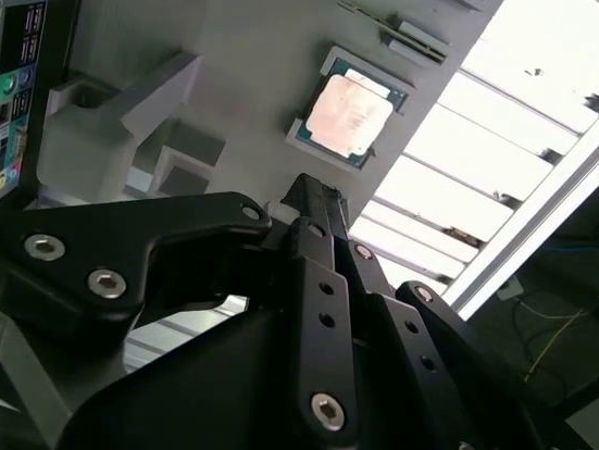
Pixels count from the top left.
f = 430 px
How far is the point at [573, 387] from me, looking through this camera, in mm? Leave out the unit. 1634
Could you figure out which of the point at [414, 263] and the point at [246, 220] is farther away? point at [414, 263]
Distance from the cpu at [348, 116] to the tray at [231, 40], in mm? Leave out the unit. 84
